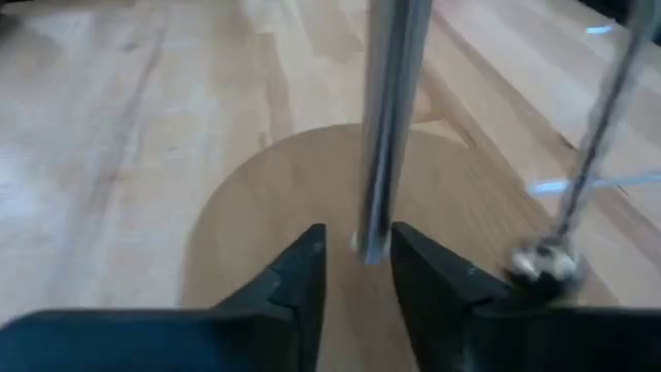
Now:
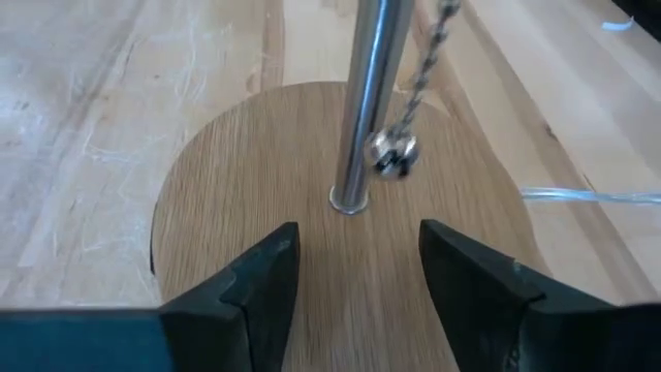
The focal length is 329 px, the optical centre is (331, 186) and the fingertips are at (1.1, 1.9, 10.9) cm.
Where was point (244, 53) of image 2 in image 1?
[251, 113]
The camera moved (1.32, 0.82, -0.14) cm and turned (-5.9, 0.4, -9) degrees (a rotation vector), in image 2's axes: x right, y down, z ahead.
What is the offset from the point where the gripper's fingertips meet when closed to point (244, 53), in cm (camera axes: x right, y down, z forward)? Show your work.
Same point in image 1: (251, 113)
Lens distortion: small
Corrected for the turn = (251, 113) rotated by (5.9, -0.4, 9) degrees = (262, 64)
Parallax in x = 262 − 244 = 18 px
Pixels from centre = 262 − 331 = -69 px
Depth = (focal length × move right − pixels from centre × move ahead) / parallax = (329 × 1.32 − (-69) × (-0.14)) / 18 = (434.28 − 9.66) / 18 = 424.62 / 18 = 23.6 cm
Right of the camera = (x − centre x) × depth / focal length = (244 − 331) × 23.6 / 329 = -6.2 cm
Down from the camera = (y − centre y) × depth / focal length = (53 − 186) × 23.6 / 329 = -9.5 cm
Offset = (right, down, depth) − fingertips = (-6.2, -9.5, 23.6) − (1.1, 1.9, 10.9) = (-7.3, -11.4, 12.7) cm
Would the fingertips close on that exact spot? no
